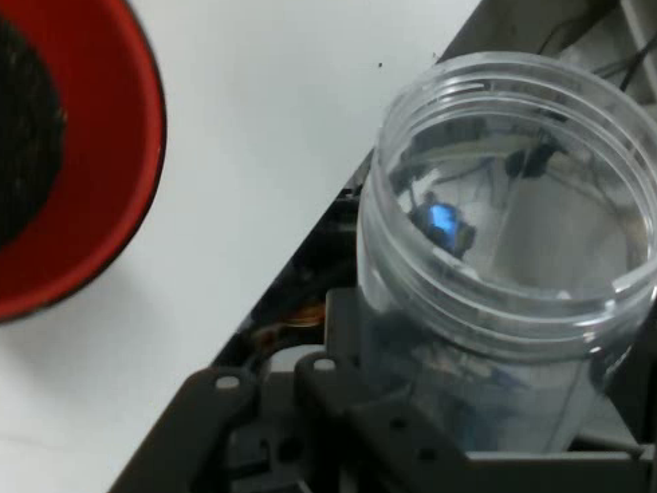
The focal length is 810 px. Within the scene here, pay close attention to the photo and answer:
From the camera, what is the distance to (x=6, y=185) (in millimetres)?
325

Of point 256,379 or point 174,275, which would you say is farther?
point 174,275

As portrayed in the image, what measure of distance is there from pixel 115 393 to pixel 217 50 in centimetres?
17.7

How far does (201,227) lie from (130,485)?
1.007ft

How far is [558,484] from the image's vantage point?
4.37 inches

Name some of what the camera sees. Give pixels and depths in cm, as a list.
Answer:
- red bowl (144, 114): 32.6 cm

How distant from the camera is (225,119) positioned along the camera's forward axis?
16.55 inches

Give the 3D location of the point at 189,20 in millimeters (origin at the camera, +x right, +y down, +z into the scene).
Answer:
(-69, -112, 404)

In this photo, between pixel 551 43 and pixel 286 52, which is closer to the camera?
pixel 286 52

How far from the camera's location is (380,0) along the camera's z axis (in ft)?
1.616

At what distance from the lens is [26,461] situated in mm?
356

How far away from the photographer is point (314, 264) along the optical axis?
2.683ft

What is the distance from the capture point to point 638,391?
0.159 m

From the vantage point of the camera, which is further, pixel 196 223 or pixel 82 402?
pixel 196 223

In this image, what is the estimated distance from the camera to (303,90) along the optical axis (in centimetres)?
45.4

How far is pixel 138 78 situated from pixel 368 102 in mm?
193

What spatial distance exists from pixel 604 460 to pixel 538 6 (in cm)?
145.1

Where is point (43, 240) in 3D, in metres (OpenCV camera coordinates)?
(-0.112, -0.002, 0.323)
